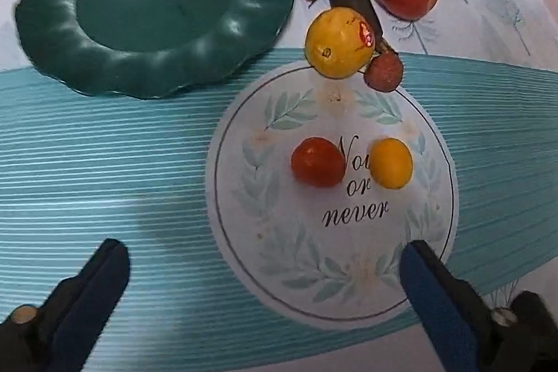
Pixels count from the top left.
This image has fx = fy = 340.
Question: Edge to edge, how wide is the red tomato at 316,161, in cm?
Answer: 3.6 centimetres

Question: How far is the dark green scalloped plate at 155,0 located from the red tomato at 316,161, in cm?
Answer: 18.5 centimetres

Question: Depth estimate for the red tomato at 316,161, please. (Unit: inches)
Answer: 8.5 inches

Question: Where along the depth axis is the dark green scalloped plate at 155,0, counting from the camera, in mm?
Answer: 259 millimetres

